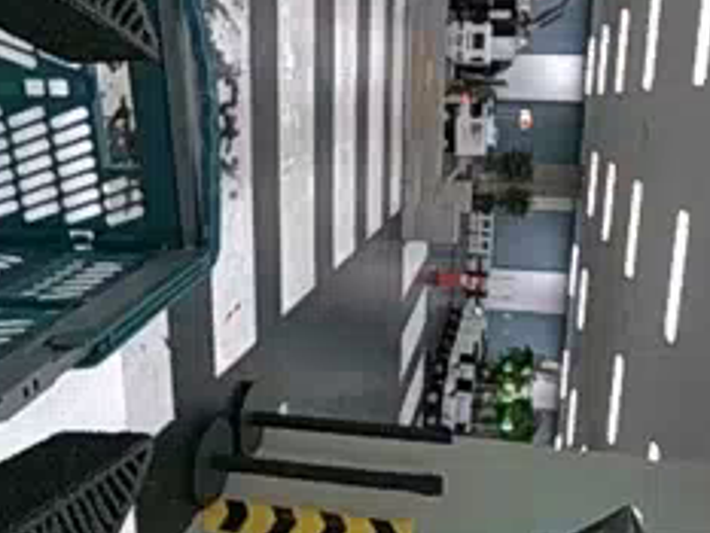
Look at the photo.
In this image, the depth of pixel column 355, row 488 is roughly 8.6 ft.
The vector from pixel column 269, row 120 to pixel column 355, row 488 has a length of 5.2 ft.
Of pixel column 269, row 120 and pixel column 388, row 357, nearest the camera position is pixel column 269, row 120.
